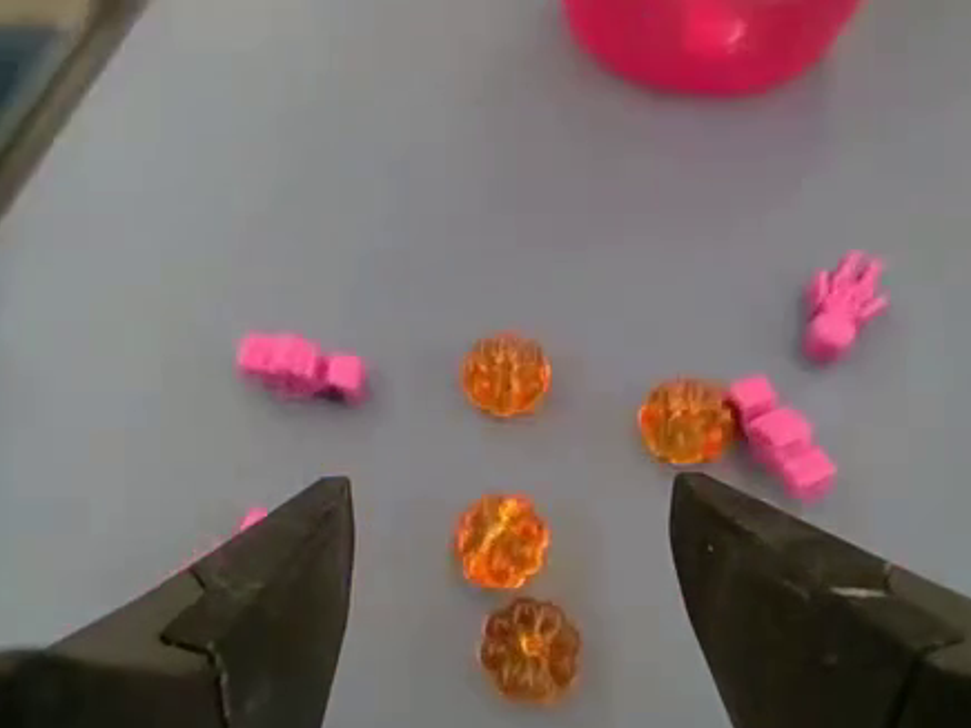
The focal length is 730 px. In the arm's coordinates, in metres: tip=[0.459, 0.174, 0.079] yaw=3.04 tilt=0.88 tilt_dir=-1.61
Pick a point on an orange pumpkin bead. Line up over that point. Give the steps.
Orange pumpkin bead: at (531, 635)
Spot straight below the gripper: (509, 629)
Offset right in the picture ≈ 0.005 m
Offset up in the picture ≈ -0.001 m
Picture right, in the arm's axes = (cos(yaw), sin(yaw)) = (cos(3.04), sin(3.04)) = (-0.995, 0.101)
Picture up, in the arm's axes = (-sin(yaw), cos(yaw)) = (-0.101, -0.995)
Move = offset right × picture right + offset up × picture up = 0.005 × (-0.995, 0.101) + (-0.001) × (-0.101, -0.995) = (-0.005, 0.002) m
New position = tip + move = (0.459, 0.174) + (-0.005, 0.002) = (0.454, 0.176) m
Length of the move = √((-0.005)² + 0.002²) = 0.005 m
Lined up to begin with (within 0.02 m)? 0.005 < 0.02, so yes
